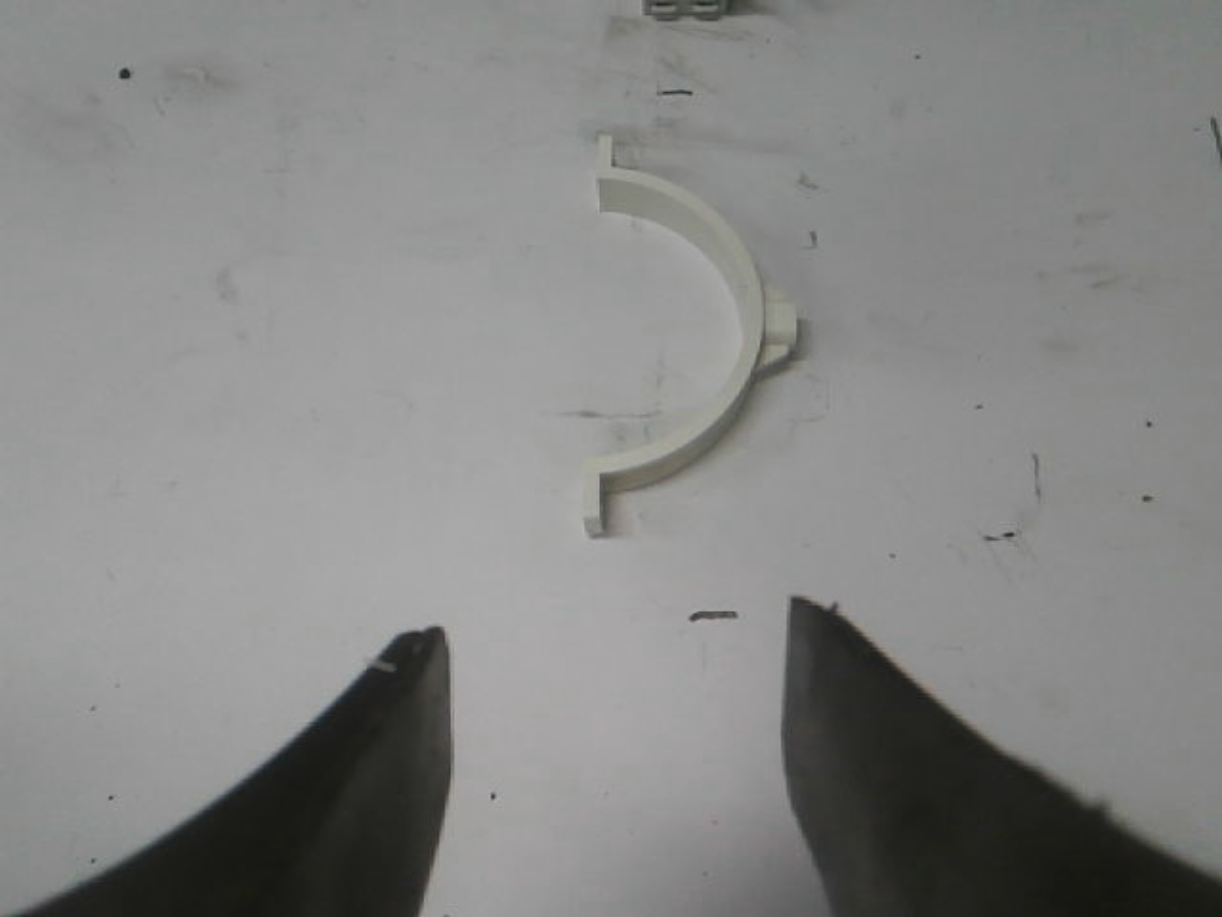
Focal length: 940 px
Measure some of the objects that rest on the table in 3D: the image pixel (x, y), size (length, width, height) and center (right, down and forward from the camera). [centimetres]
white curved plastic bracket: [766, 318]; [15.0, 7.2, 1.9]; [2.9, -4.6, 33.6] cm

